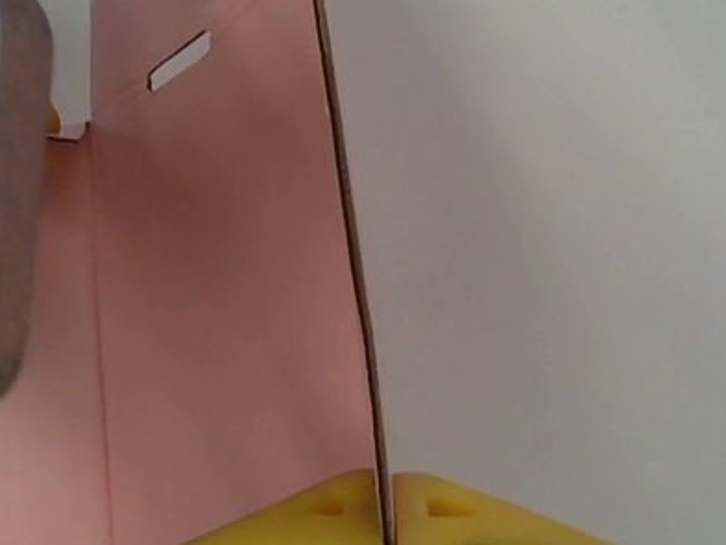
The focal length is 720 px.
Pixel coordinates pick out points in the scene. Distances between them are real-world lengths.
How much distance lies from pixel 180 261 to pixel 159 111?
34mm

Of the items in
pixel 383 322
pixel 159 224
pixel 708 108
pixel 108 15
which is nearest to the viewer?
pixel 159 224

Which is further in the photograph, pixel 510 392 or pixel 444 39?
pixel 444 39

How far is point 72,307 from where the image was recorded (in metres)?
0.173

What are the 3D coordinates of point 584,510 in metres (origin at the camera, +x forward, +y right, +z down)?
(0.236, 0.072, 0.077)

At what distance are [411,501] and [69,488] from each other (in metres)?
0.110

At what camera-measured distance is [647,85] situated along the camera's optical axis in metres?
0.293

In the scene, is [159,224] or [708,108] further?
[708,108]

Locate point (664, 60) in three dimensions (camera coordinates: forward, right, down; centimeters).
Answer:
(30.0, 12.9, -9.1)

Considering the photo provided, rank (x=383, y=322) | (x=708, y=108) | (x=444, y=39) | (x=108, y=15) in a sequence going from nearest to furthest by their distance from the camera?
(x=108, y=15), (x=383, y=322), (x=444, y=39), (x=708, y=108)

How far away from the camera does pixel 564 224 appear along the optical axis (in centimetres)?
26.1

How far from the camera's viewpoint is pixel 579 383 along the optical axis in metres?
0.247

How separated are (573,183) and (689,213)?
0.179 ft

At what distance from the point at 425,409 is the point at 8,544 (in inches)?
4.63

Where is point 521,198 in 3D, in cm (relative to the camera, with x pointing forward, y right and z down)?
(25.8, 5.7, -2.7)

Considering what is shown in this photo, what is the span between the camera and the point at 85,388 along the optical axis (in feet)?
0.558

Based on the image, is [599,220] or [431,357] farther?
[599,220]

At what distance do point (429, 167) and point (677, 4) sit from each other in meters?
0.158

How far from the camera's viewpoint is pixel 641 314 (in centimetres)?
26.3

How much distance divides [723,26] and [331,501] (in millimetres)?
321

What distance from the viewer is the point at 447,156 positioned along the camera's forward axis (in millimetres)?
252

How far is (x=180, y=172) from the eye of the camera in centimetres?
15.1

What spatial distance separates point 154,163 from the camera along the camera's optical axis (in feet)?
0.518
